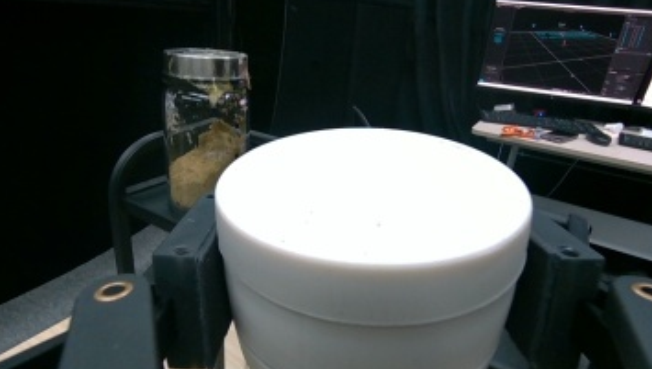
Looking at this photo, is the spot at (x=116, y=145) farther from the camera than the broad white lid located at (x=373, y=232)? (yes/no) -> yes
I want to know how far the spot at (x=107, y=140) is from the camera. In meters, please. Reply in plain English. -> The depth of the spot at (x=107, y=140) is 1.32 m.
